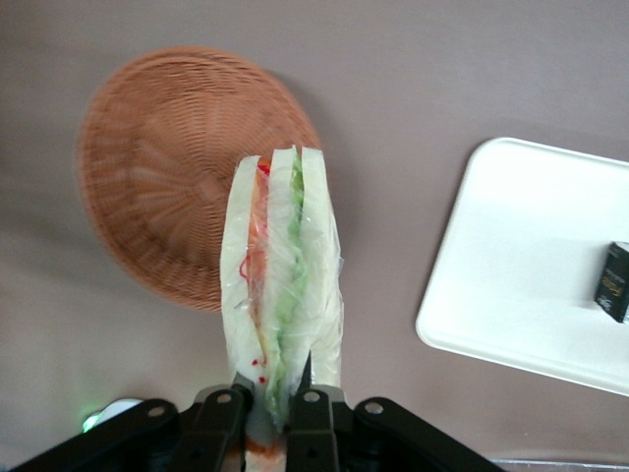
- How far away does the sandwich at (282, 286) sit from the point where this was shot? Answer in a sentence.
- It's roughly 13.4 cm from the lens.
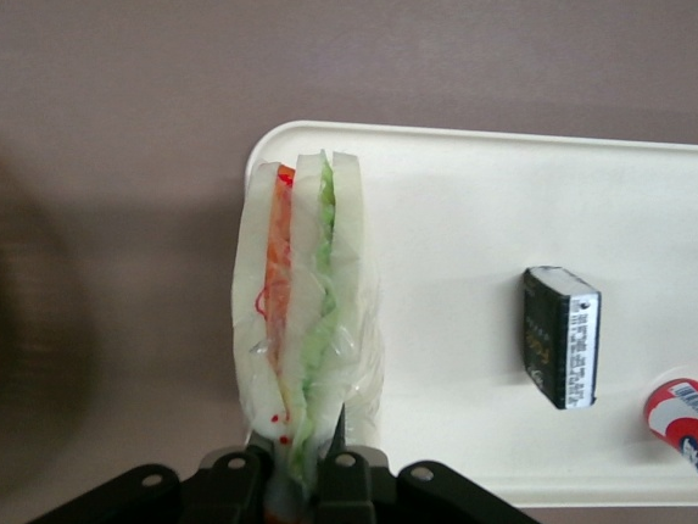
- How far away does the sandwich at (305, 324) sit from the point where this was shot? Answer in a sentence.
- It's roughly 13.2 cm from the lens.
